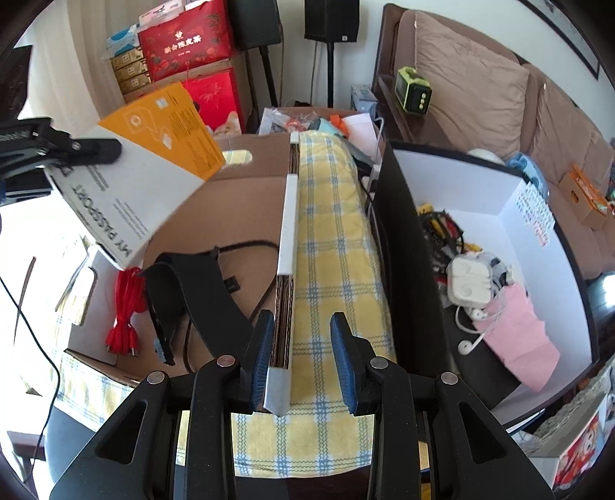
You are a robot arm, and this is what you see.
what's the gap in depth from the point at (225, 309) to the point at (464, 354)
Use centimeters.
About 2.6 cm further away.
Can you tell if the point at (183, 295) is closer to the camera than the point at (287, 120)?
Yes.
distance from camera to the point at (469, 338) in centimeters?
20.5 cm, roughly.
